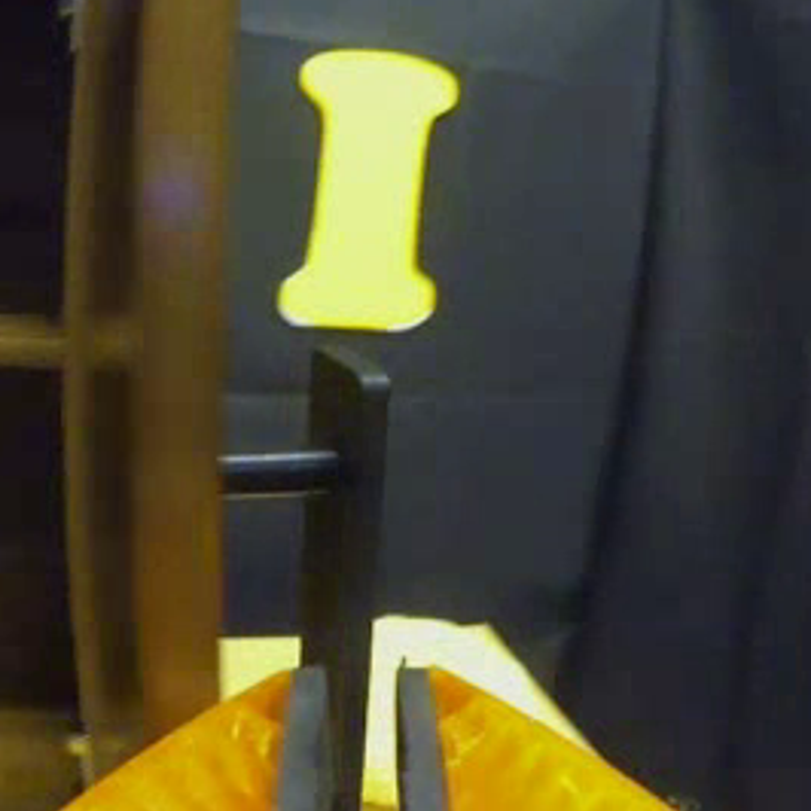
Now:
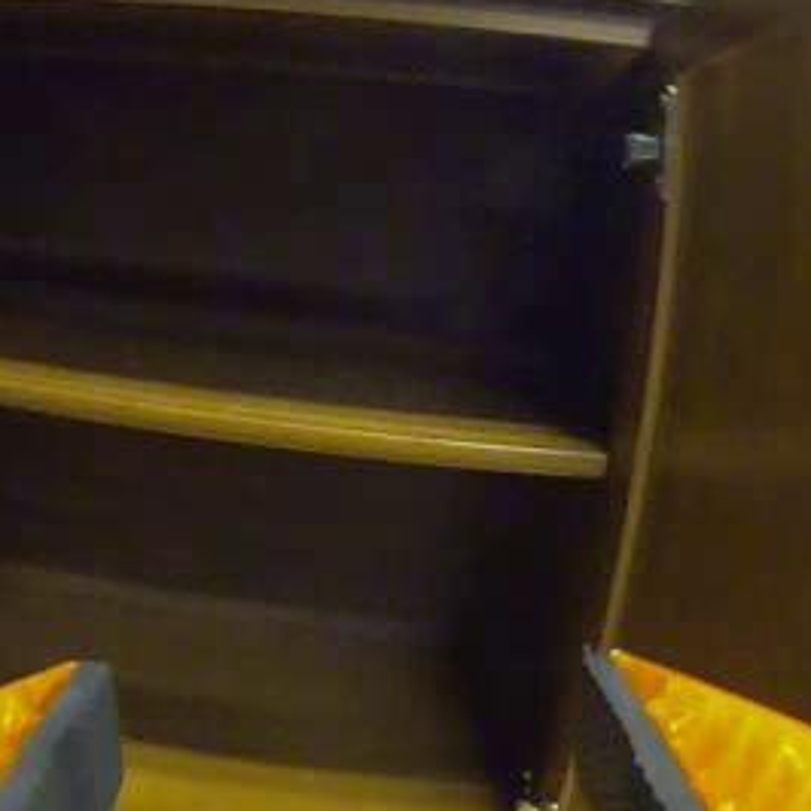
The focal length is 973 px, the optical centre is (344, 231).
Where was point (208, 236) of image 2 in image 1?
out of view
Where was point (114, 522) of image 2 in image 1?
out of view
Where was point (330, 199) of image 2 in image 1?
out of view
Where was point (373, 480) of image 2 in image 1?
out of view
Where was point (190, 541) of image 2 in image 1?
out of view
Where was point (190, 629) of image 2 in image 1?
out of view
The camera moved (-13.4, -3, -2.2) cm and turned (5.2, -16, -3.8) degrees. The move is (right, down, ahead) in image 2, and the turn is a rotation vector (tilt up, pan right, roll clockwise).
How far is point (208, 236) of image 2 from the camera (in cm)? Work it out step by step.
Match in image 1: out of view, so can't triangulate
Estimated depth ≈ 83.2 cm
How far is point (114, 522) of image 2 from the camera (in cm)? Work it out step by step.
Match in image 1: out of view, so can't triangulate
Estimated depth ≈ 83.0 cm
